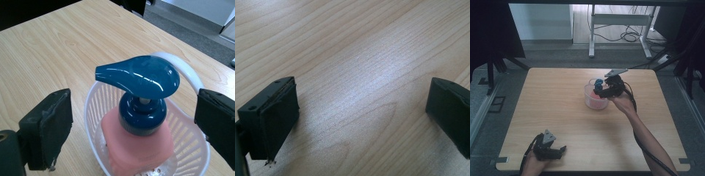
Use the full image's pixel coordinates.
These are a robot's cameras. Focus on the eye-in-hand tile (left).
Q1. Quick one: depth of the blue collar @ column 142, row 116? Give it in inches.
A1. About 4.6 inches.

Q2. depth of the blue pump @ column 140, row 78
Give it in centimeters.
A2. About 8.8 centimeters.

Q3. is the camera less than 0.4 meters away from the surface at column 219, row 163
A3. Yes.

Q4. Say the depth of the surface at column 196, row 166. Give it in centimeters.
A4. About 14.6 centimeters.

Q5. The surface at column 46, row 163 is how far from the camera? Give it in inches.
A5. About 2.6 inches.

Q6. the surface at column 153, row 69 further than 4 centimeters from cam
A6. Yes.

